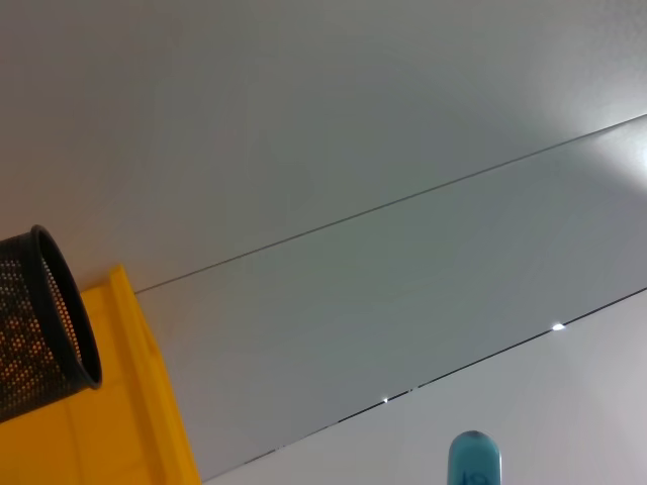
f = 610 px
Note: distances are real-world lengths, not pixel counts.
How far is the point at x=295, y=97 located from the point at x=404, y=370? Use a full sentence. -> Taking depth into account, the point at x=295, y=97 and the point at x=404, y=370 are 49.2 centimetres apart.
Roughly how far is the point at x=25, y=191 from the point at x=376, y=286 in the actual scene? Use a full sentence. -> The direct distance between the point at x=25, y=191 and the point at x=376, y=286 works out to 36.3 centimetres.
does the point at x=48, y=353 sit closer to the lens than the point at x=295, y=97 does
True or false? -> true
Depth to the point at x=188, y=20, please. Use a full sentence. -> Looking through the camera, the point at x=188, y=20 is about 36.7 centimetres away.
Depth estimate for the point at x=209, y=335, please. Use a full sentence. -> The point at x=209, y=335 appears at a camera distance of 59.6 centimetres.
